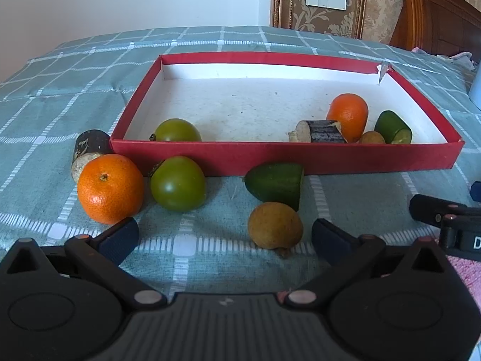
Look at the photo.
> From which side of the photo should a sideways-moving cover start so that the green tomato located at (178, 181) stays visible longer than the small brown-yellow fruit located at (274, 226), left or right?
right
> In the camera image, which way should you move to go from the green tomato located at (178, 181) toward the small brown-yellow fruit located at (274, 226), right or left?
right
